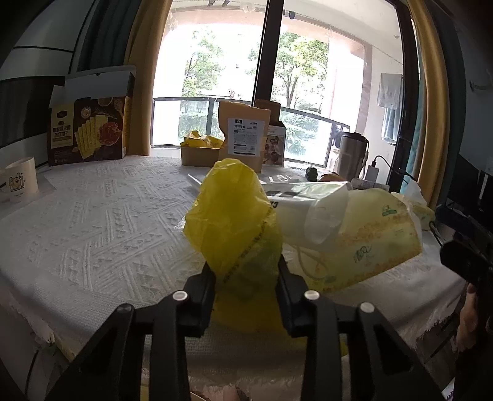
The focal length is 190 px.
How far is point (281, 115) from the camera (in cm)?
208.4
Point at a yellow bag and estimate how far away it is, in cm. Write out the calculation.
Location: (231, 226)
Opposite edges: (205, 259), (281, 233)
Apparent size = √((281 − 205)² + (259 − 233)²) = 80 px
True size ≈ 4.4 cm
Distance = focal length × true size / apparent size = 190 × 4.4 / 80 = 10.5 cm
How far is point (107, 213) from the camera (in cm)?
23.2
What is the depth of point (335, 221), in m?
0.137
